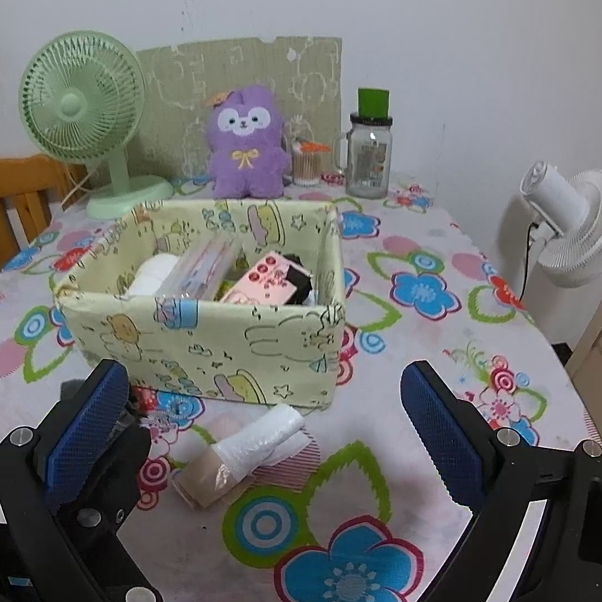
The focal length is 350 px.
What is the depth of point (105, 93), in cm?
40.3
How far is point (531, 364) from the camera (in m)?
0.238
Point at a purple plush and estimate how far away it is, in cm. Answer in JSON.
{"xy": [249, 160], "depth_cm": 53.8}
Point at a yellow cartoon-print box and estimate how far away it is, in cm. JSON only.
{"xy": [255, 354], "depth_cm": 20.4}
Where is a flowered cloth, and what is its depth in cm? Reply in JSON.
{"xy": [354, 523], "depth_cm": 15.9}
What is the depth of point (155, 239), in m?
0.340
